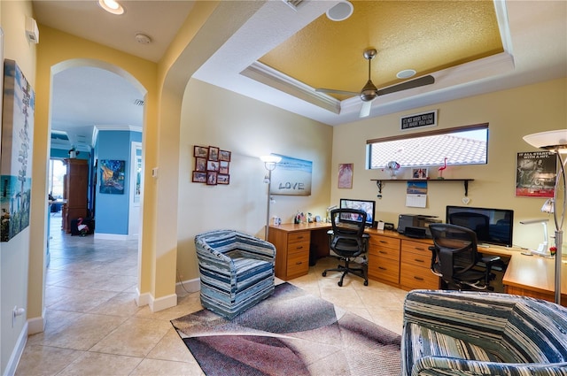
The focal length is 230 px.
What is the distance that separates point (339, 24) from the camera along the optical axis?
2119mm

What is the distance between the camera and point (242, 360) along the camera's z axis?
5.90 feet

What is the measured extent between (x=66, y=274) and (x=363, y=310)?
161 inches

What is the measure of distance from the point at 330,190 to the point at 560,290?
351 cm

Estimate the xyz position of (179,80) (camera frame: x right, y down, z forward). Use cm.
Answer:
(-103, -107, 229)

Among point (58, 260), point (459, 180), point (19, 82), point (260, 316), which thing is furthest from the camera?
point (58, 260)

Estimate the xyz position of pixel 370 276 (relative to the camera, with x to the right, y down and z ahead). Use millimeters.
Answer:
(1345, 1365, 3562)

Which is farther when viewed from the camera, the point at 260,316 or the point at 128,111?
the point at 128,111

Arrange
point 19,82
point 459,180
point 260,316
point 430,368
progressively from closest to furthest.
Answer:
point 430,368
point 19,82
point 260,316
point 459,180

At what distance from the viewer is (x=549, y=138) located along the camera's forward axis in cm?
143

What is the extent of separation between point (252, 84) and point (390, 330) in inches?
128

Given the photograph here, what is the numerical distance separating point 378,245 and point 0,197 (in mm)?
3813

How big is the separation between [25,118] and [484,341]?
3.31m

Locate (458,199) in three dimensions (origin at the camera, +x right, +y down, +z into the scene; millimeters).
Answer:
(2452, 161, 3240)

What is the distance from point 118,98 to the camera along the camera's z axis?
3.82 meters

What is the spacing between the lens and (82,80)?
3.21 m

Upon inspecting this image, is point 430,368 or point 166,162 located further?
point 166,162

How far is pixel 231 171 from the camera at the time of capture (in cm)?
335

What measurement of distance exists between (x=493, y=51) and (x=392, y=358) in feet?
10.5

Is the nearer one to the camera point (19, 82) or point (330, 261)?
point (19, 82)

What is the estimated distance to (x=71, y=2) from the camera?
1.71m

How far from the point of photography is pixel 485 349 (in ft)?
4.53

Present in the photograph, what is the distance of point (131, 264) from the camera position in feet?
12.9
